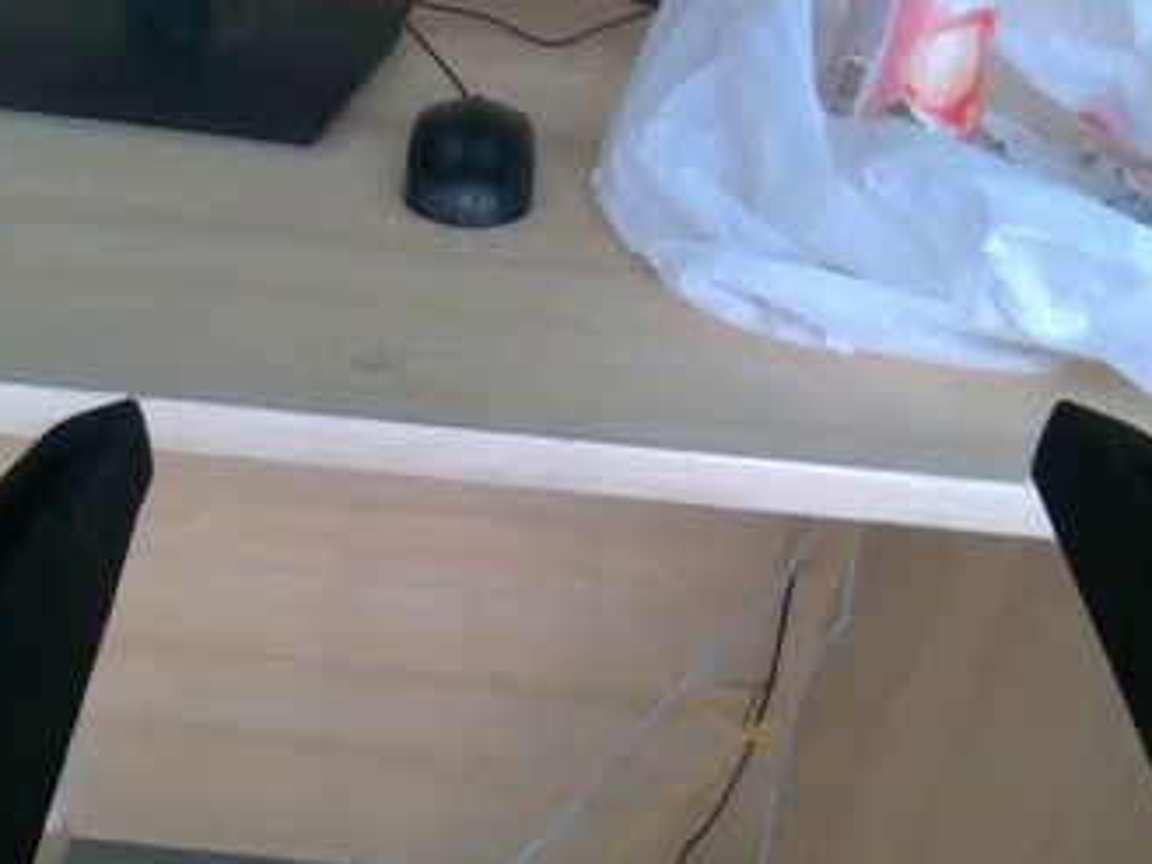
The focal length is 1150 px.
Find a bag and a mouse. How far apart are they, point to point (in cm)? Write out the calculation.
Bag: at (1143, 236), depth ≈ 30.9 cm
Mouse: at (467, 187), depth ≈ 43.3 cm
Difference in the image plane ≈ 19.3 cm
Depth difference = 43.3 - 30.9 = 12.4 cm
Straight-line distance = √(difference in the image plane² + depth difference²) = √(19.3² + 12.4²) = 22.9 cm
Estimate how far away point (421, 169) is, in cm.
43.7
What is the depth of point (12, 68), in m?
0.512
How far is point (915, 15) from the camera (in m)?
0.415
